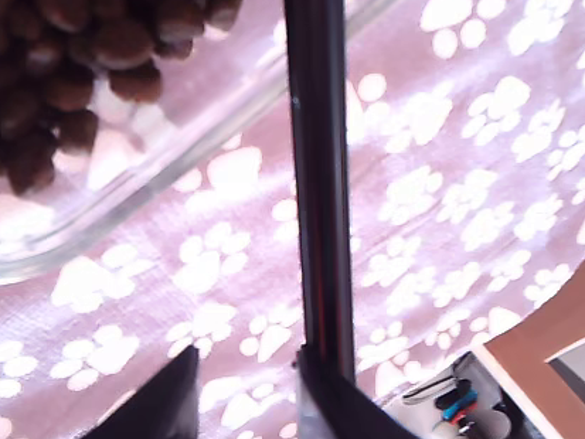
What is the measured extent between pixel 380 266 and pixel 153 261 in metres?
0.127

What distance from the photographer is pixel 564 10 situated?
26.0cm

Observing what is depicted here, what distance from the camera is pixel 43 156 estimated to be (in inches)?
4.47

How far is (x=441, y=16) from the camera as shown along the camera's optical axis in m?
0.224

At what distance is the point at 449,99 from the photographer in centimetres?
25.6

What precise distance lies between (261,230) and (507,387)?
0.333 meters

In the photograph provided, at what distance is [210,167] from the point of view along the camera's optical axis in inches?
8.18

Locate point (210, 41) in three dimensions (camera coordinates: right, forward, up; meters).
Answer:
(-0.023, 0.178, 0.049)

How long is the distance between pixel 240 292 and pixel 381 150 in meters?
0.080

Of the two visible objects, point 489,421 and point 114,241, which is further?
point 489,421

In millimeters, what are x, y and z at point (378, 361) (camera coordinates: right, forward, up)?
(50, 376, -83)

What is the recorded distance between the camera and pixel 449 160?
28.4 centimetres

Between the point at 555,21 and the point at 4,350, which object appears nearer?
the point at 4,350

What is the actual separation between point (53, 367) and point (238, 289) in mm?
77

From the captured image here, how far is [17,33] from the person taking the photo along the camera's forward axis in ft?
0.335

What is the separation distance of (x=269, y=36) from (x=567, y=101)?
17.5 centimetres

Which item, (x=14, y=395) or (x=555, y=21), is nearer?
(x=14, y=395)

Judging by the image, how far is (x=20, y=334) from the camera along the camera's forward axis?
20.6 centimetres

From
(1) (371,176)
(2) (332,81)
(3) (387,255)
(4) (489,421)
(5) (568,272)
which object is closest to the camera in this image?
(2) (332,81)

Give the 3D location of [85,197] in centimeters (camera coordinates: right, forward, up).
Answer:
(-6.1, 18.6, 0.7)

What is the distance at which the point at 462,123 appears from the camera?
0.272m

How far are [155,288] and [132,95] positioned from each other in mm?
126

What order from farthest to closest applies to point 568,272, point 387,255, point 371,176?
point 568,272
point 387,255
point 371,176
